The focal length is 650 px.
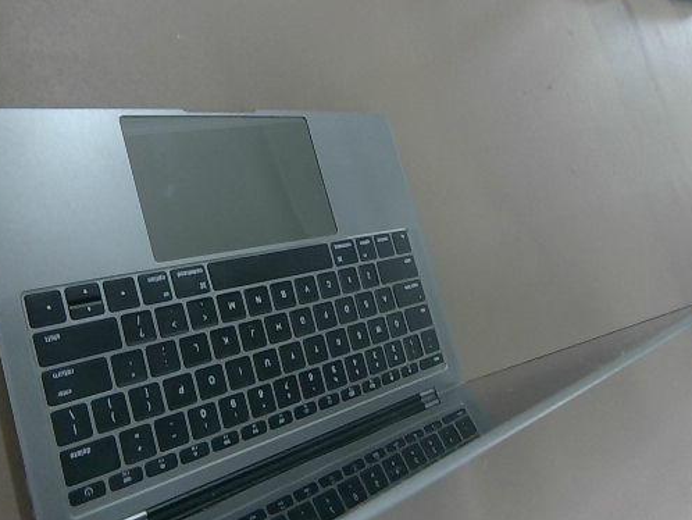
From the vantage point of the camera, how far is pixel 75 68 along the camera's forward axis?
34.9cm

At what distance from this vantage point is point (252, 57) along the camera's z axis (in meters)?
0.436

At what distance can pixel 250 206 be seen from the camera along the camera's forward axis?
394 millimetres

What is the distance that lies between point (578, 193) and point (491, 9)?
8.24 inches

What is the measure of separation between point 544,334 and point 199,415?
350 mm

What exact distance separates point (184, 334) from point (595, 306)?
451 mm

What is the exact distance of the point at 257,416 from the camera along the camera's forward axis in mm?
362

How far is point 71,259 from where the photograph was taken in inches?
12.42

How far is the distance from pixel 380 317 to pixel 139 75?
0.713 ft

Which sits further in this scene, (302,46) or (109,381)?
(302,46)

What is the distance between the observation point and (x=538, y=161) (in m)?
0.648

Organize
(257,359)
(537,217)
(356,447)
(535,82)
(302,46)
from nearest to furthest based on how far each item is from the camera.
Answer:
(257,359), (356,447), (302,46), (537,217), (535,82)

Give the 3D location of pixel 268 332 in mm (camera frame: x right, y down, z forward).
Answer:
(-46, 43, 380)

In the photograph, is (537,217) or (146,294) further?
(537,217)

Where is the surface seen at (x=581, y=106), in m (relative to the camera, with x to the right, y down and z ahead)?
(0.264, -0.172, 0.740)

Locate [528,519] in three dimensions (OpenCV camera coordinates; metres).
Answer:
(0.141, 0.201, 0.508)

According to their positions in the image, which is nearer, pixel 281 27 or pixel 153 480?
pixel 153 480

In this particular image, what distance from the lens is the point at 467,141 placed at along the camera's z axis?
22.73 inches

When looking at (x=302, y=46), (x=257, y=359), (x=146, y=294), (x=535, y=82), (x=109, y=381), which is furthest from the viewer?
(x=535, y=82)

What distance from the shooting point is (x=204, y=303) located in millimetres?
357

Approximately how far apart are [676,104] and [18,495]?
3.104 ft

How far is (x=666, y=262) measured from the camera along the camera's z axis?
0.781 meters

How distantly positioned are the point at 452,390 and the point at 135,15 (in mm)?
329
